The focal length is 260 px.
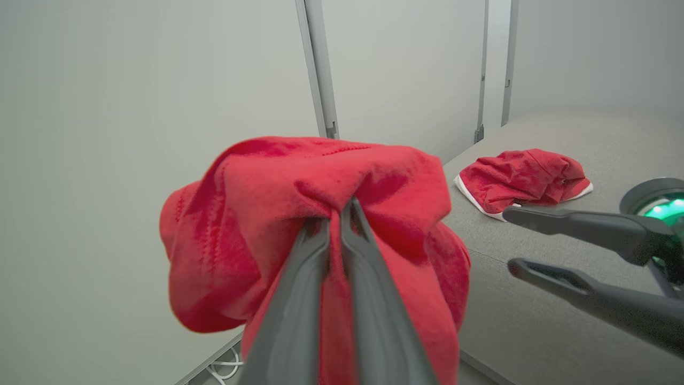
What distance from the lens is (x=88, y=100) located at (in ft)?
1.259

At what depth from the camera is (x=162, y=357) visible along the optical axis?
1.742 ft

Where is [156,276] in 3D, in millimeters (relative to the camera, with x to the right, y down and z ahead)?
(-356, 180, 498)

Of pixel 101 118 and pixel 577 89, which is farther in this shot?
pixel 577 89

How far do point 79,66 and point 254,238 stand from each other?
1.601 ft

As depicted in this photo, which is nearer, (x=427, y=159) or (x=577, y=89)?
(x=427, y=159)

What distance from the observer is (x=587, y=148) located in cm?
62.4

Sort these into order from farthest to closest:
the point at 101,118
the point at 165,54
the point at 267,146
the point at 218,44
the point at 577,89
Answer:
the point at 577,89
the point at 218,44
the point at 165,54
the point at 101,118
the point at 267,146

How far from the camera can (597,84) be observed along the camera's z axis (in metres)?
1.022

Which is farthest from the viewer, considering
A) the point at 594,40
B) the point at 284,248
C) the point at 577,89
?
the point at 577,89

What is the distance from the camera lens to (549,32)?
107.6 cm

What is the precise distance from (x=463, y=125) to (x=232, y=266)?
1.440 m

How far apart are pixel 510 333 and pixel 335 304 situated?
45.6cm

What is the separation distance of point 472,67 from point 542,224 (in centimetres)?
139.0

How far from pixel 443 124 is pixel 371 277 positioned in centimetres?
125.7

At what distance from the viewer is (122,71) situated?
40.5 centimetres

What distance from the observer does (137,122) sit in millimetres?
432

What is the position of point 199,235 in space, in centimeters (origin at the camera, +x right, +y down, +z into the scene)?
(-6.5, 2.4, 12.0)

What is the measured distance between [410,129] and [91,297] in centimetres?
100.6

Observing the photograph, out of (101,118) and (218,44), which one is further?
(218,44)

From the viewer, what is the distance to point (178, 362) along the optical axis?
55.8 cm

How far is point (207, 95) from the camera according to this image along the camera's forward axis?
0.500 metres

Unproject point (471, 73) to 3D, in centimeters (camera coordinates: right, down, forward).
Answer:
(64.4, -54.5, 128.5)
